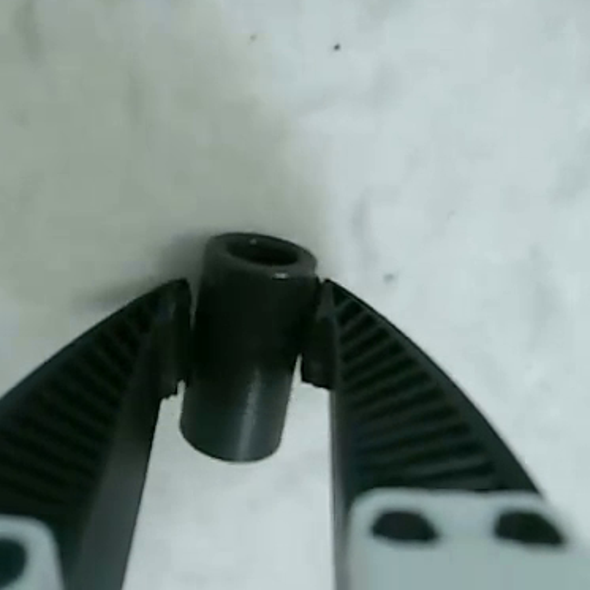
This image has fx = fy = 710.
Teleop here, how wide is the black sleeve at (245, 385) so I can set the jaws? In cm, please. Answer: Looks like 1.8 cm.
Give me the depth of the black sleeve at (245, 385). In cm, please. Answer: I'd say 11.6 cm.
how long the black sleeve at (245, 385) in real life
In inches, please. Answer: close to 1.5 in
